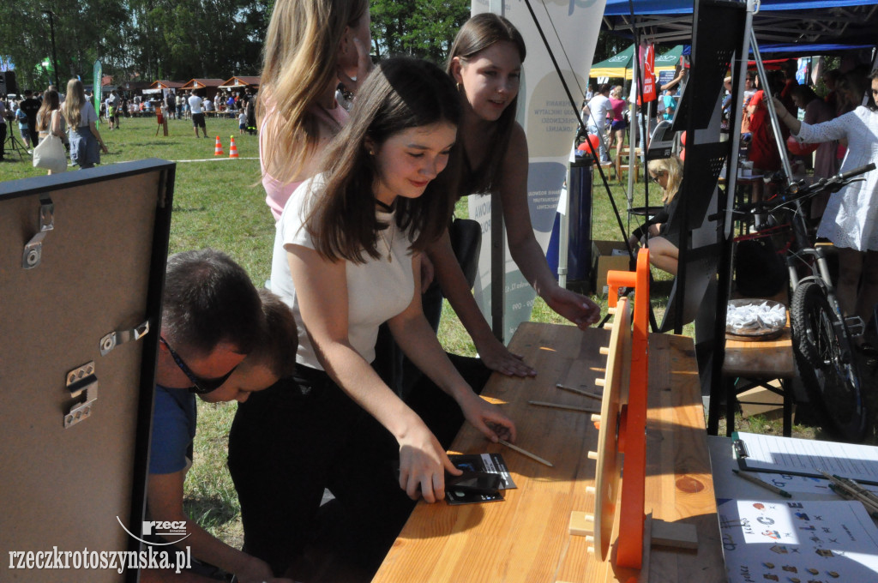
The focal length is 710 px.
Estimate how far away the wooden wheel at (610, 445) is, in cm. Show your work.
Edges: (624, 297), (598, 559)
Actual span across the line of sight ≈ 34.1 cm
Apparent span = √((624 - 598)² + (559 - 297)²) = 263 px
Depth = focal length · actual span / apparent span = 710 · 34.1 / 263 = 92.1 cm
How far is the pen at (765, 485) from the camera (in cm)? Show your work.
Edges: (732, 469), (791, 497)
Actual span across the line of sight ≈ 14.2 cm
Apparent span = √((791 - 732)² + (497 - 469)²) = 65 px
Depth = focal length · actual span / apparent span = 710 · 14.2 / 65 = 155.1 cm
